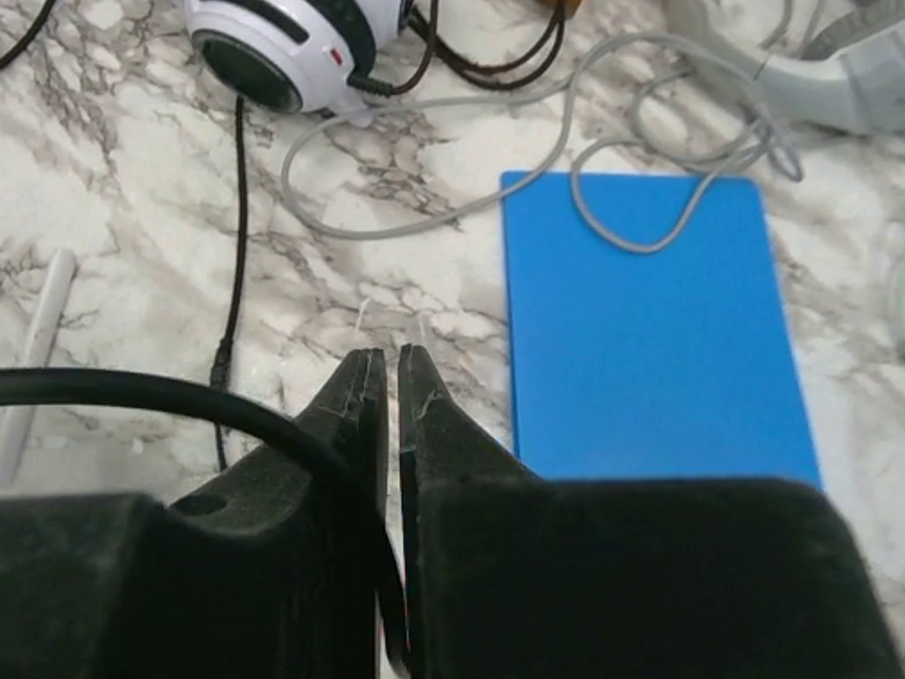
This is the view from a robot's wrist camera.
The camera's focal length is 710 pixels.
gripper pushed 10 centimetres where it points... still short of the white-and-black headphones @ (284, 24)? Yes
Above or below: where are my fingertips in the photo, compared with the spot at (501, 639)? Above
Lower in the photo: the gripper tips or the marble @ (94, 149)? The gripper tips
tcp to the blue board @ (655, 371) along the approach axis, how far 12.3 centimetres
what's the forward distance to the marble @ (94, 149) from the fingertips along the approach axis 23.5 centimetres
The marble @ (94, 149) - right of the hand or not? No
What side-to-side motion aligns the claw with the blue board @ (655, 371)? Right: 13.5 centimetres
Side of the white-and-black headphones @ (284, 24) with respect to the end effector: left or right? Left
